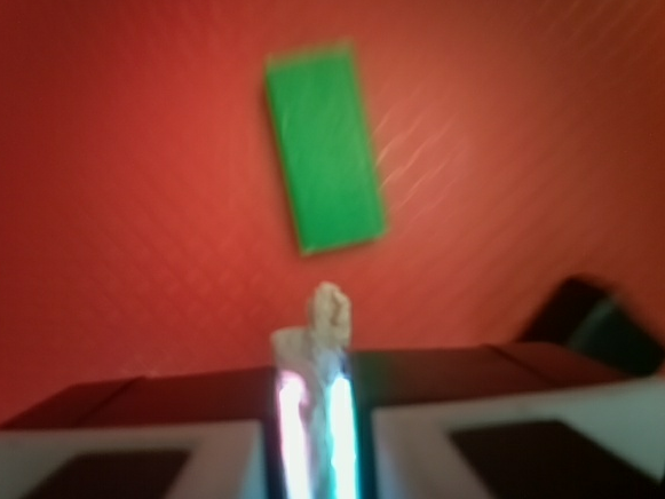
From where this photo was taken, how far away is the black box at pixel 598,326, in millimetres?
126mm
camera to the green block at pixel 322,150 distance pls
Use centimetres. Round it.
13cm
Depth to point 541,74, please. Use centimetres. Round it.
14cm
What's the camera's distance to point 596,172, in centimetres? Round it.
15cm
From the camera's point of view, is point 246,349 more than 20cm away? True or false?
False
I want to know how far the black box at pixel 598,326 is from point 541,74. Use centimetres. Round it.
10cm
